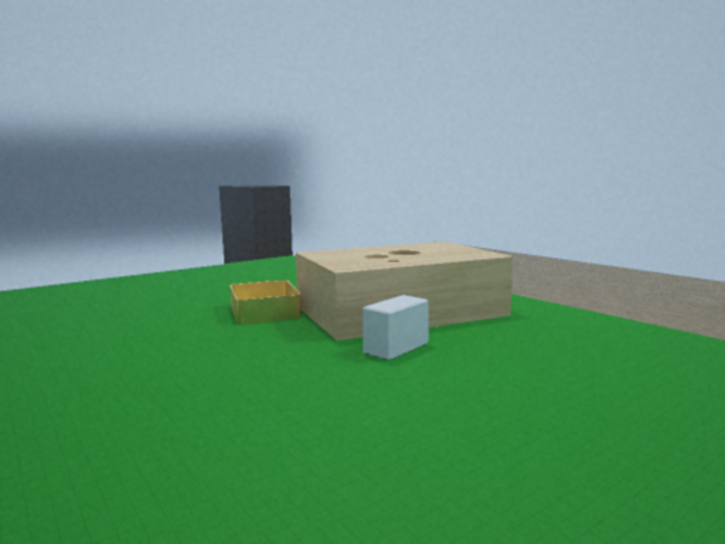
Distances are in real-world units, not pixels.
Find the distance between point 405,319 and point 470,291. around 13.2 centimeters
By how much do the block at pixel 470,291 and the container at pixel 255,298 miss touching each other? around 0.6 centimeters
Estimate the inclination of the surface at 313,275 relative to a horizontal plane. around 90°
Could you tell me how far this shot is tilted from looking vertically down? around 79°
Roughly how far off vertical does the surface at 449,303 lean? around 0°
